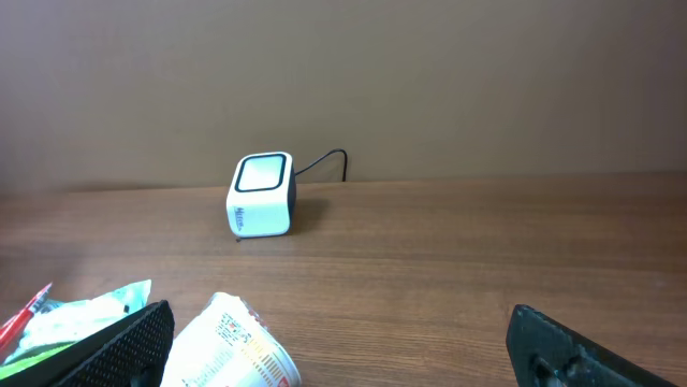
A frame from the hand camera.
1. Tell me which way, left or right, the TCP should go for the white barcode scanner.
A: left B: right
A
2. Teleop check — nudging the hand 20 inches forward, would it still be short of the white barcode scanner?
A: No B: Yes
A
